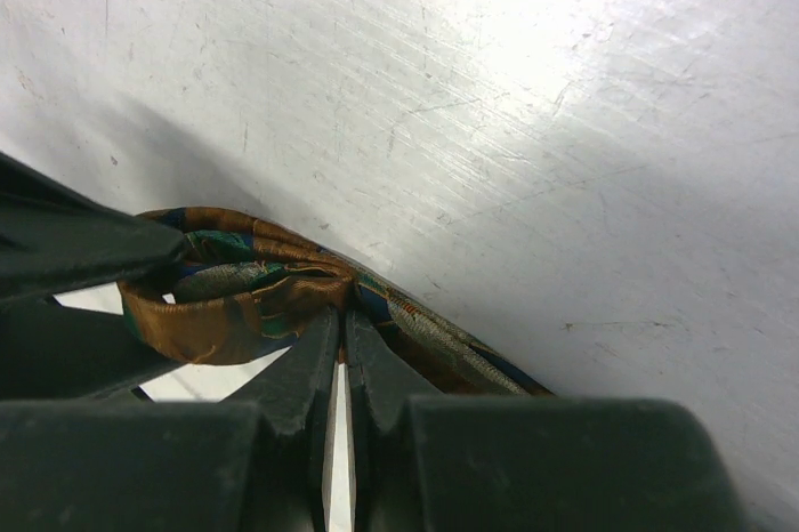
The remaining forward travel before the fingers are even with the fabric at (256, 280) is 0.007 m.
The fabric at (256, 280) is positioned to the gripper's left.
